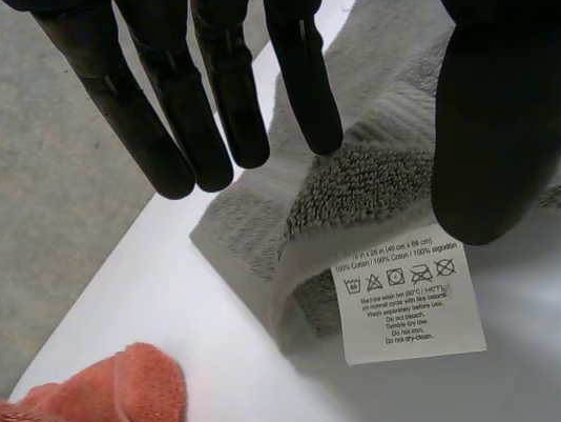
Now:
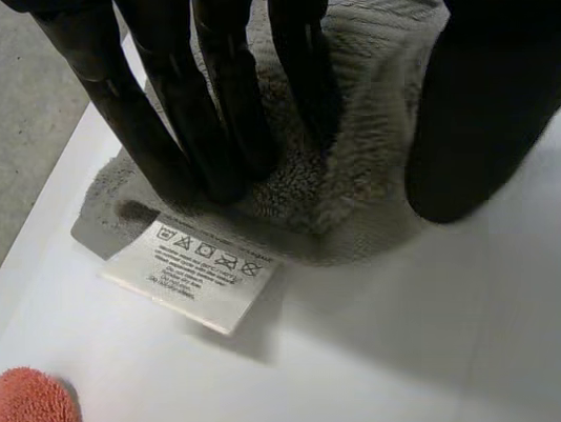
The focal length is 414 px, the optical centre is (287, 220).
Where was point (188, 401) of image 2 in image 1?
[279, 402]
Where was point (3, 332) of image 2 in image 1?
[117, 305]
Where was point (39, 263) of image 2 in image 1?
[154, 255]
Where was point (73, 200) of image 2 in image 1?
[188, 208]
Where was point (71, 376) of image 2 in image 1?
[179, 358]
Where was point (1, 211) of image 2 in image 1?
[125, 201]
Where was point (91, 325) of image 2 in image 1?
[201, 322]
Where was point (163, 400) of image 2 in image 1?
[258, 396]
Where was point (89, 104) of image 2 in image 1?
hidden
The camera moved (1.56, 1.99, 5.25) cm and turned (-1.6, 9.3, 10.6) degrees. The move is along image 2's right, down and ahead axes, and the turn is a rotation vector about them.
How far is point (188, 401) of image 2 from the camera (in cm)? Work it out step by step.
Same point in image 1: (279, 402)
Lens distortion: small
Without the rotation = (279, 402) rotated by (1.6, -9.3, -10.6) degrees = (245, 395)
Parallax in x = 245 - 188 = 57 px
Pixels from centre = 245 - 287 = -42 px
Depth = (focal length · move right - pixels from centre · move ahead) / parallax = (414 · 1.56 - (-42) · 5.25) / 57 = (645.84 - (-220.5)) / 57 = 866.34 / 57 = 15.2 cm
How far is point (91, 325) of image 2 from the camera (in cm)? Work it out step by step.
Same point in image 1: (201, 322)
Lens distortion: small
Without the rotation = (201, 322) rotated by (1.6, -9.3, -10.6) degrees = (150, 335)
Parallax in x = 150 - 91 = 59 px
Pixels from centre = 150 - 287 = -137 px
Depth = (focal length · move right - pixels from centre · move ahead) / parallax = (414 · 1.56 - (-137) · 5.25) / 59 = (645.84 - (-719.25)) / 59 = 1365.09 / 59 = 23.1 cm
